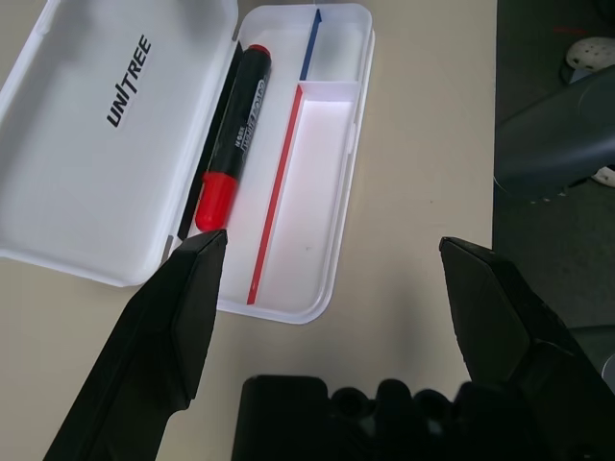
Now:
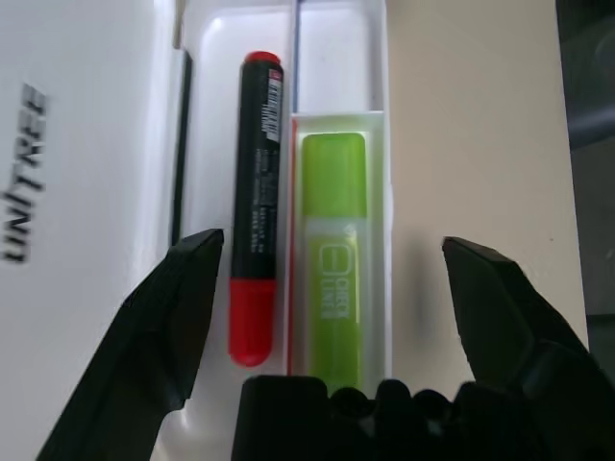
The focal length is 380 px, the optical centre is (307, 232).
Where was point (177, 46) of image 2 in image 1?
[234, 39]
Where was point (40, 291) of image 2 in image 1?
[121, 147]
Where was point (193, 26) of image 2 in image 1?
[248, 30]
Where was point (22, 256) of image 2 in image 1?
[117, 123]
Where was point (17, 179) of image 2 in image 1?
[125, 80]
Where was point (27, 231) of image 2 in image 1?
[122, 110]
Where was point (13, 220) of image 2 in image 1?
[117, 101]
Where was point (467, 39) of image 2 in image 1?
[431, 48]
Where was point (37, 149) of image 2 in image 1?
[139, 69]
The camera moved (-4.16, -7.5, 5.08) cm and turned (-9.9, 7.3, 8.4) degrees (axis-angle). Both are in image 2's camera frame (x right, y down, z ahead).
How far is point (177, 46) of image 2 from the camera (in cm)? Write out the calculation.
Same point in image 1: (234, 39)
Lens distortion: small
Without the rotation = (234, 39) rotated by (9.9, -7.3, -8.4) degrees = (133, -44)
Disparity in y = -44 - 46 = -90 px
Pixels from centre = -44 - 232 = -276 px
Depth = (focal length * move down - pixels from centre * move ahead) / disparity = (380 * (-7.5) - (-276) * 5.08) / (-90) = (-2850 - (-1402.08)) / (-90) = -1447.92 / (-90) = 16.1 cm
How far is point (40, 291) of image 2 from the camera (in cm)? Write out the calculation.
Same point in image 1: (121, 147)
Lens distortion: small
Without the rotation = (121, 147) rotated by (9.9, -7.3, -8.4) degrees = (27, 101)
Disparity in y = 101 - 291 = -190 px
Pixels from centre = 101 - 232 = -131 px
Depth = (focal length * move down - pixels from centre * move ahead) / disparity = (380 * (-7.5) - (-131) * 5.08) / (-190) = (-2850 - (-665.48)) / (-190) = -2184.52 / (-190) = 11.5 cm
